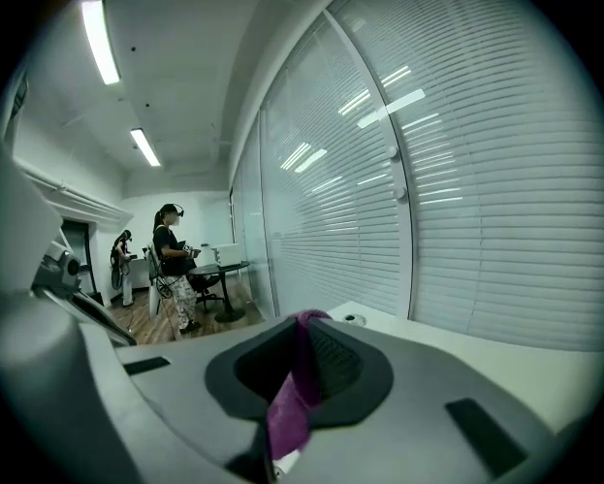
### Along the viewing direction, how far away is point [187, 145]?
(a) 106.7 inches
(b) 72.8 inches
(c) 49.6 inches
a

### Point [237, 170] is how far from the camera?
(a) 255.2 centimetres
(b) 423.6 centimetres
a

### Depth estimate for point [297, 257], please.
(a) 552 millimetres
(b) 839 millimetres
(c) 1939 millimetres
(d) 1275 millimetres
b

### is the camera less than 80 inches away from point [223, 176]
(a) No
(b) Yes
a

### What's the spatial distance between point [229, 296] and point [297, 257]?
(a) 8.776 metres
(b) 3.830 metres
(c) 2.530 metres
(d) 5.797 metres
c

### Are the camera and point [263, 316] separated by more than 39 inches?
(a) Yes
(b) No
a

